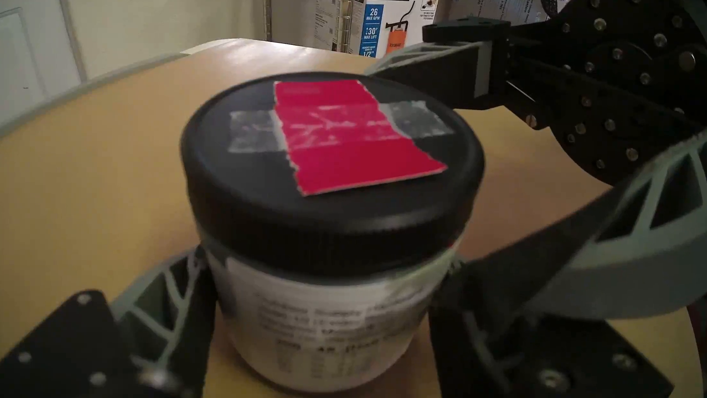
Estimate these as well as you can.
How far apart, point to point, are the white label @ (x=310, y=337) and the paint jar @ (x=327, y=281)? 2.1 centimeters
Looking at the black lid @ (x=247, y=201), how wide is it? 6.2 centimeters
